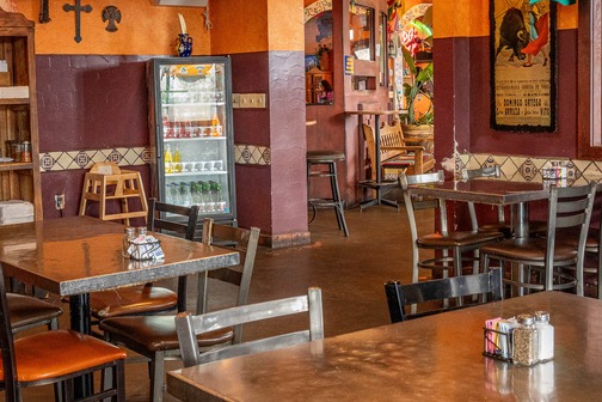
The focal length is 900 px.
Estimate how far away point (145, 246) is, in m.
3.693
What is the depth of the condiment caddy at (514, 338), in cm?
231.8
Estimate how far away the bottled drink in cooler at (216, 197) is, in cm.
889.8
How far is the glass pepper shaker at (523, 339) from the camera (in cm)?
228.3
